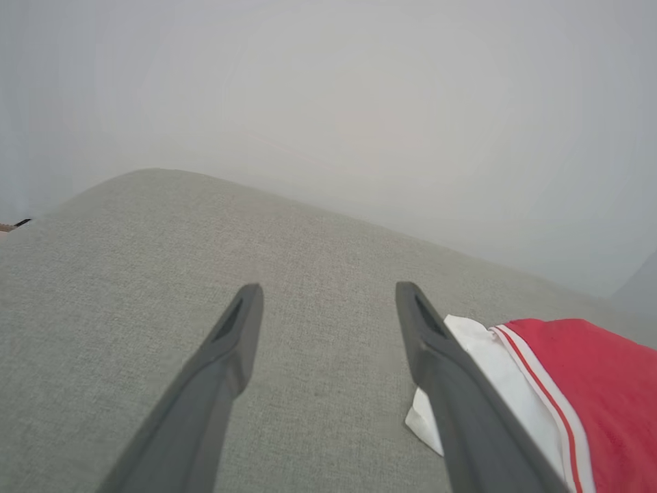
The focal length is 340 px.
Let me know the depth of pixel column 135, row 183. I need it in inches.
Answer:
Around 16.7 in
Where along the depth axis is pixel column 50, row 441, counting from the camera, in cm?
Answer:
Around 18.5 cm
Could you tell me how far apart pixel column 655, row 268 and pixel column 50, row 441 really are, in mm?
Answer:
Around 1025 mm
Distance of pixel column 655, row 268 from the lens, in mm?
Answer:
Around 709 mm
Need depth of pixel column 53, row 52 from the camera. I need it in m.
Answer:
Around 0.548 m
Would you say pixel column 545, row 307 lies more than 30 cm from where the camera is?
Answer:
Yes
